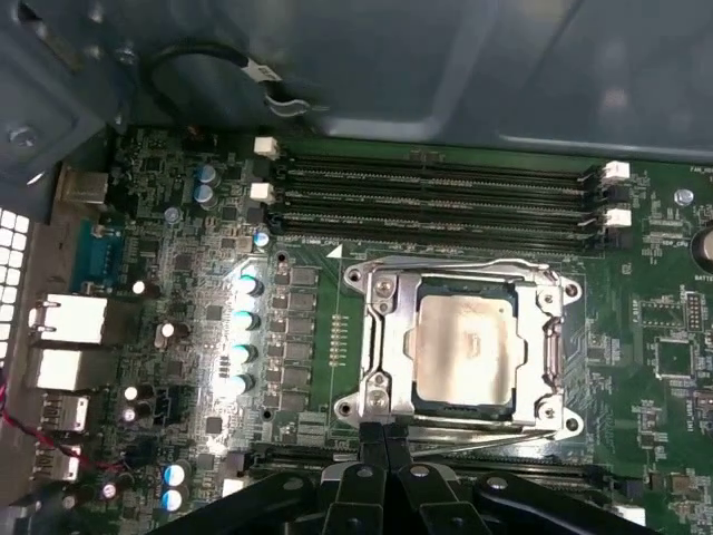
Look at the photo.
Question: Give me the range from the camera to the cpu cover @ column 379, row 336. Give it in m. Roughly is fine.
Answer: 0.18

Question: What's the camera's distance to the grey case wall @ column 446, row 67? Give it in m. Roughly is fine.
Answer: 0.15

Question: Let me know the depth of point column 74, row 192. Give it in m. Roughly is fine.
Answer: 0.17

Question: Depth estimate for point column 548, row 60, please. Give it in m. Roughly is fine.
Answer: 0.14

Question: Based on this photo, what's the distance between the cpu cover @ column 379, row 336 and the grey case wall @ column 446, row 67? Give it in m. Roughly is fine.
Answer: 0.10

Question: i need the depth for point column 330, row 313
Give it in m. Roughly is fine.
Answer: 0.19

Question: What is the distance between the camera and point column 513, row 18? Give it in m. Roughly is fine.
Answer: 0.12

